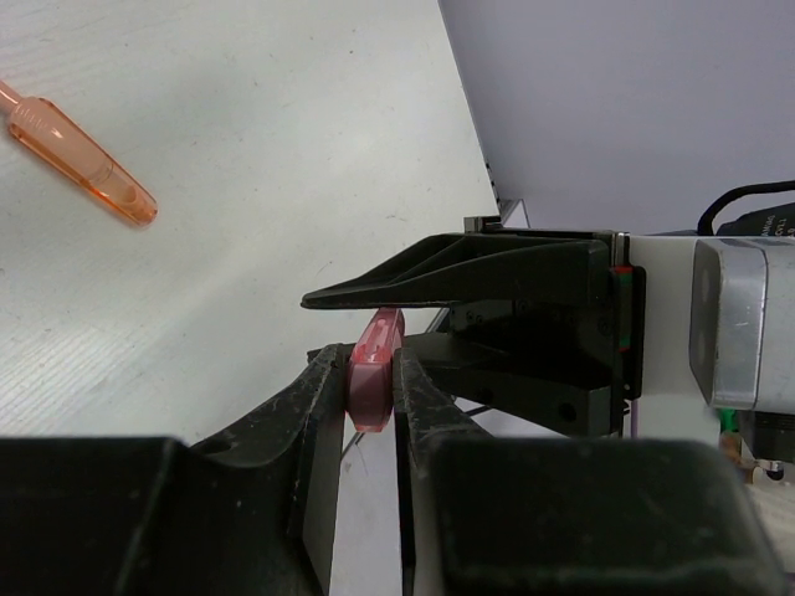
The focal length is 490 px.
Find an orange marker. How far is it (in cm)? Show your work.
Pixel: (40, 124)
Endpoints: (61, 171), (87, 136)
Size in pixels = √((87 - 61)² + (171 - 136)²) = 44 px
Actual size ≈ 2.4 cm
Distance = focal length × actual size / size in pixels = 490 × 2.4 / 44 = 26.7 cm
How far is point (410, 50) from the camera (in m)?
0.535
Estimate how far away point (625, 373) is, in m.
0.179
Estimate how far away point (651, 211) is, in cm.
67.7
